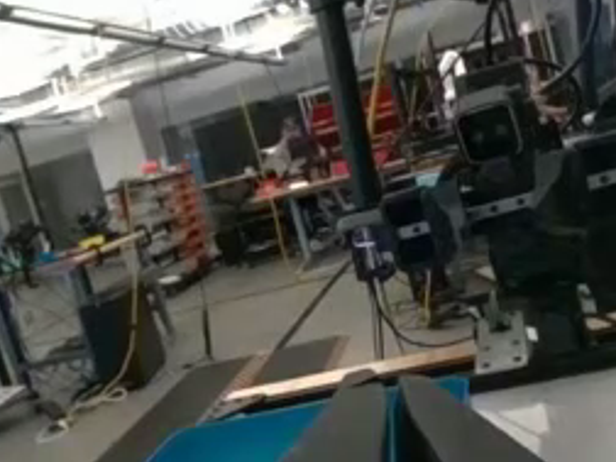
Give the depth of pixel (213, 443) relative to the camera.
62 centimeters

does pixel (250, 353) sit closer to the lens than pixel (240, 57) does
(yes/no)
Yes

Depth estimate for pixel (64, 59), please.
490 centimeters

